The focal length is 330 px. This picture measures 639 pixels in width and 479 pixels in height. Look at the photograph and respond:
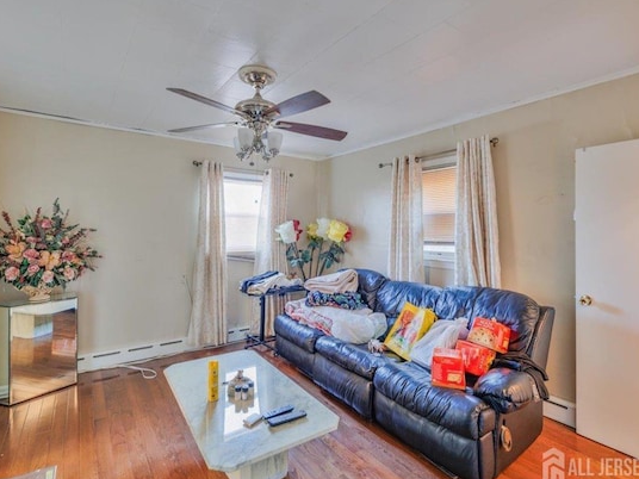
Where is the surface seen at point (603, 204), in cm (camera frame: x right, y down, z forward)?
(189, -23, 223)

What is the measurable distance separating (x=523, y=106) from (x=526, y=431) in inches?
93.4

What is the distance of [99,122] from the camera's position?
3.28m

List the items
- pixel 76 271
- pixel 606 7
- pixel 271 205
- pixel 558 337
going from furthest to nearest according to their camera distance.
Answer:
pixel 271 205 > pixel 76 271 > pixel 558 337 > pixel 606 7

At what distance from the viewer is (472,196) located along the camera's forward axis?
2.89 meters

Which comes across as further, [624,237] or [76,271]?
[76,271]

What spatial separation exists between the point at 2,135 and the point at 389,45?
10.9ft

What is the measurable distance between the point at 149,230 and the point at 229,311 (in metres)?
1.34

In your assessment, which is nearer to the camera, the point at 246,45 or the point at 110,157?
the point at 246,45

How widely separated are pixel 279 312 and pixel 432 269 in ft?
6.57

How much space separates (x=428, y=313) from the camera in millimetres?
2680

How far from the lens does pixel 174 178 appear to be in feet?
12.3

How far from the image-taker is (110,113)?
10.0 ft

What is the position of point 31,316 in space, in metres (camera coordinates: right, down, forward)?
(-2.37, 0.63, 2.74)

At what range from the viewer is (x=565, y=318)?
98.0 inches

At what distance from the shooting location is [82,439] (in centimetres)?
225

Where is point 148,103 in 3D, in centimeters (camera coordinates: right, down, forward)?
(-143, -114, 279)

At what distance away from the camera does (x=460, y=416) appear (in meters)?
1.81

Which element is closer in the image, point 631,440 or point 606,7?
point 606,7

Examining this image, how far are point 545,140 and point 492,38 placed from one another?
1.14m

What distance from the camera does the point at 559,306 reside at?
2524 millimetres

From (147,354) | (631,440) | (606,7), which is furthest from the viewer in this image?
(147,354)

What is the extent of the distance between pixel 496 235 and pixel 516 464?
1608 mm
